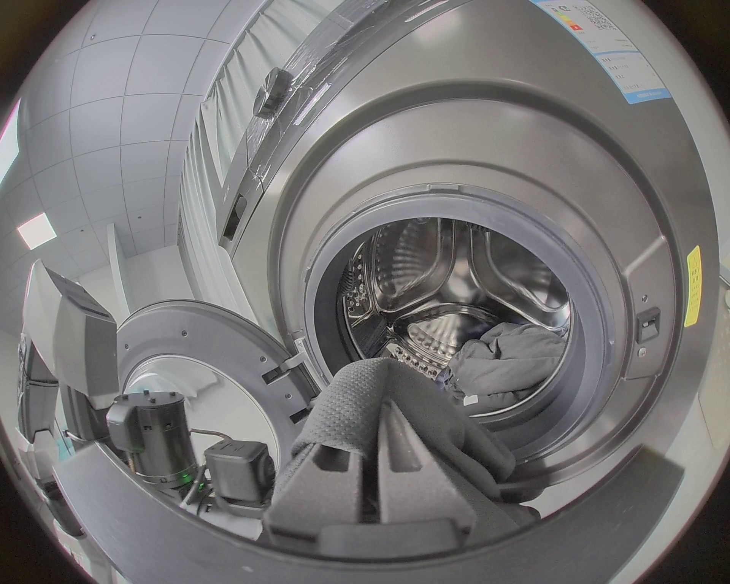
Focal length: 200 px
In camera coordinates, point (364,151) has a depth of 13.5 cm.
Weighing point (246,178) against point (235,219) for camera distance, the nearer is point (246,178).
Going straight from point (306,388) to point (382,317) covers 28.6 cm.
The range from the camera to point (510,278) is 33.4 cm.
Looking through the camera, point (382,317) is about 51.7 cm away.
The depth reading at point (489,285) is 35.4 cm.
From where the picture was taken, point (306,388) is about 27.8 cm away.
